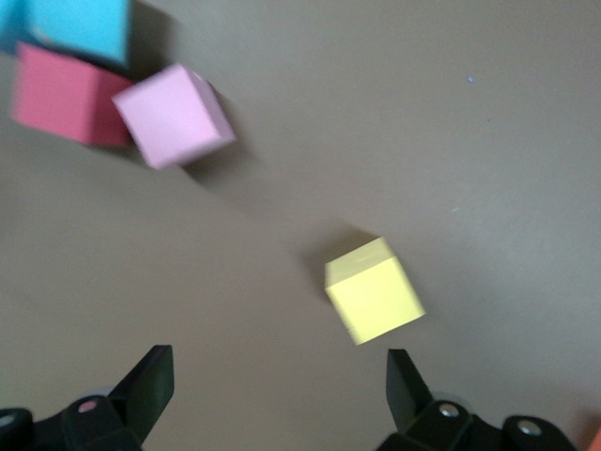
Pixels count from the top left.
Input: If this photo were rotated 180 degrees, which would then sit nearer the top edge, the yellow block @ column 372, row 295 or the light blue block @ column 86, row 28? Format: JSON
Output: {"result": "the yellow block"}
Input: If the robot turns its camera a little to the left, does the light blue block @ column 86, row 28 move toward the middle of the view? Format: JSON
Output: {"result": "yes"}
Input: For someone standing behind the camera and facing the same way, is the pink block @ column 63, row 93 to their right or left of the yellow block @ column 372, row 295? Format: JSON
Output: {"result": "left"}
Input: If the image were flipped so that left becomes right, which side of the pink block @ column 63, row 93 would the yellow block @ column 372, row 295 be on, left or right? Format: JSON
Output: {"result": "left"}
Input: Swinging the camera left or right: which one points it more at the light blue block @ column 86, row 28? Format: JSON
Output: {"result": "left"}
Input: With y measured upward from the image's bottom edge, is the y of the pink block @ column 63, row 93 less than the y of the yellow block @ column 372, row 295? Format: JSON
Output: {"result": "no"}
